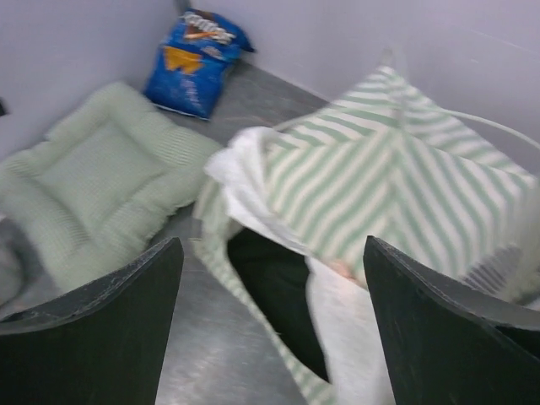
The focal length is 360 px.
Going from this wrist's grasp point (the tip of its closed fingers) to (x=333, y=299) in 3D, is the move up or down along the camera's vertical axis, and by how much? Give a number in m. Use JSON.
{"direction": "down", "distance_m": 0.055}

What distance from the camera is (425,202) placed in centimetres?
28.4

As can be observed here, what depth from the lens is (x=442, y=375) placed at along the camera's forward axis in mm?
80

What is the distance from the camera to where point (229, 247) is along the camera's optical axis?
573 mm

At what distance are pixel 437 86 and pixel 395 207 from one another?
383mm

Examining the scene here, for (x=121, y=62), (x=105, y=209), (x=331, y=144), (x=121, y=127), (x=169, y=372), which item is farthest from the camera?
(x=121, y=62)

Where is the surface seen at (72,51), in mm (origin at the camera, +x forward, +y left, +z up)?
(688, 372, 284)

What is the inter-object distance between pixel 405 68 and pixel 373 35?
0.074m

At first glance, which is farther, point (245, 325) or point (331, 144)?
point (245, 325)

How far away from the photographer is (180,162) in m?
0.639

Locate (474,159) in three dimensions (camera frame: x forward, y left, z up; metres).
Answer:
(0.300, -0.172, 0.036)

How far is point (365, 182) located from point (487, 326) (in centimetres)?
23.7

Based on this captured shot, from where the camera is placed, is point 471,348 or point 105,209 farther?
point 105,209

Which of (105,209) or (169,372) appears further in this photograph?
(105,209)

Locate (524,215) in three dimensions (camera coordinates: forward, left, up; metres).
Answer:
(0.308, -0.221, -0.011)

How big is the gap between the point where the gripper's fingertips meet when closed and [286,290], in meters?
0.426

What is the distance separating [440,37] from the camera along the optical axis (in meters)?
0.510

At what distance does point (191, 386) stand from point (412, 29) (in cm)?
60.4

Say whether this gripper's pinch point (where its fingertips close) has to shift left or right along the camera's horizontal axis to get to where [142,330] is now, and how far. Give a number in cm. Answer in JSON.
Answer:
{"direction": "left", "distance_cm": 3.8}

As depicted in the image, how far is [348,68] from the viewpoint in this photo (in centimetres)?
66.0

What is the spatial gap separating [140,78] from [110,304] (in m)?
0.854

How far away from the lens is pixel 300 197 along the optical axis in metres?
0.323

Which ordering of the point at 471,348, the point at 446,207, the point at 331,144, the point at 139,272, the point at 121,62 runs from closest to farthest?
the point at 471,348, the point at 139,272, the point at 446,207, the point at 331,144, the point at 121,62

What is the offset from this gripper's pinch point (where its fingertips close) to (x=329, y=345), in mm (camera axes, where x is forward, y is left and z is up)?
(137, -46, -96)

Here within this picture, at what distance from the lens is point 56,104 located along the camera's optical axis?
71.5 centimetres

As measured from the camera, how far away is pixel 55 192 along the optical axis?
63.4 cm

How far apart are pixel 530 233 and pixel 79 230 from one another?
24.00 inches
